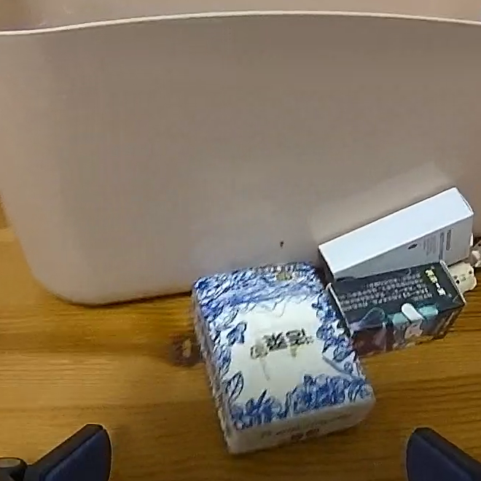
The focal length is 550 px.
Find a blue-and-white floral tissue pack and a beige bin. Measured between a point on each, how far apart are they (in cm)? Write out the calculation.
Blue-and-white floral tissue pack: pixel (286, 372), depth ≈ 17.2 cm
Beige bin: pixel (192, 92), depth ≈ 13.7 cm
Gap across the image ≈ 8.2 cm
Depth gap = 17.2 - 13.7 = 3.5 cm
Distance = √(gap across the image² + depth gap²) = √(8.2² + 3.5²) = 8.9 cm
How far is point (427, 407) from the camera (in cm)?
19.4
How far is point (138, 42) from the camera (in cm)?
12.0
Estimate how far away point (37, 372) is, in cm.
18.9
